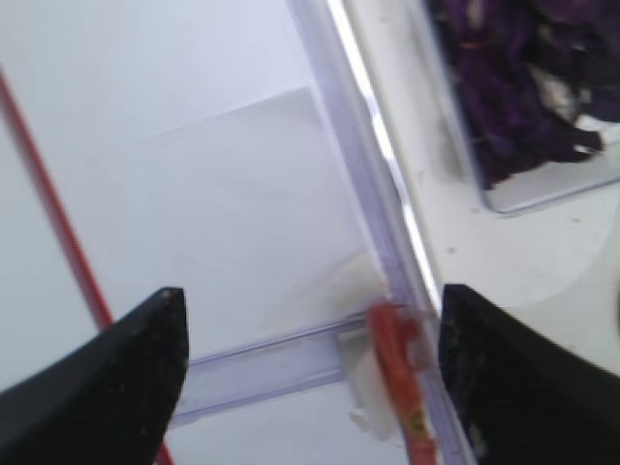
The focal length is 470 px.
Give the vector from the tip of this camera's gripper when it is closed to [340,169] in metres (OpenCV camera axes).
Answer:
(0.015, -0.050, 0.130)

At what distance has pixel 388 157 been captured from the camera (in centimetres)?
24.8

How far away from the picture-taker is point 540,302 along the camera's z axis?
0.259 meters

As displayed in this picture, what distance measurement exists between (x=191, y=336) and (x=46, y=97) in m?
0.151

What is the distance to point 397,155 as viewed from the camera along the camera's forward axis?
0.811 feet

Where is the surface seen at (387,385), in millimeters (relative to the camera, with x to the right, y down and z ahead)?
(35, 80, 218)

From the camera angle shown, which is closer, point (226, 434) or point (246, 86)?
point (246, 86)

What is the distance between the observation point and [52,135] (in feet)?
0.836

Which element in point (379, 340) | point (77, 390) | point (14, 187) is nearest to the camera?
point (77, 390)

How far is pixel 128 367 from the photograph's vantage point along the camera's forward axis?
0.087 meters

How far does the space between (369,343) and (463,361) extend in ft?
0.393

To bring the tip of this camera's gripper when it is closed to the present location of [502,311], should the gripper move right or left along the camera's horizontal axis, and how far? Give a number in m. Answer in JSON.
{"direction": "right", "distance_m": 0.039}

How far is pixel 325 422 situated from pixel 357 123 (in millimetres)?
175

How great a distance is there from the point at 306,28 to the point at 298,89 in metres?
0.030

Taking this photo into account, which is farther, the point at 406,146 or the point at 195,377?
the point at 195,377

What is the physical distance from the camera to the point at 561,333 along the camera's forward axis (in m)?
0.262

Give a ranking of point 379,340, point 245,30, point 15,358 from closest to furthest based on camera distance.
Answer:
point 379,340 → point 245,30 → point 15,358

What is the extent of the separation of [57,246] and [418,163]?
20.4 centimetres

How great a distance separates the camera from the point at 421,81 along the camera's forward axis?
23.9 cm

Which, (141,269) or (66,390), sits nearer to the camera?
(66,390)

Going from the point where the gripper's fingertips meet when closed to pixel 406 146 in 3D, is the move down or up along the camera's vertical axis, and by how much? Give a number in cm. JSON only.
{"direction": "up", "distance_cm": 6.1}

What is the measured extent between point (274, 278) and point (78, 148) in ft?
0.414

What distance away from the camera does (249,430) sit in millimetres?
286

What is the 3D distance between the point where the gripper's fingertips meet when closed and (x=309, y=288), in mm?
145

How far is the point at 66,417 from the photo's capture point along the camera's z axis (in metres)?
0.065

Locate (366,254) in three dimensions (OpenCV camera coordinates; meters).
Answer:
(0.030, 0.024, 0.259)

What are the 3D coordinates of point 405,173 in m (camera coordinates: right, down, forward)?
(0.049, -0.019, 0.249)
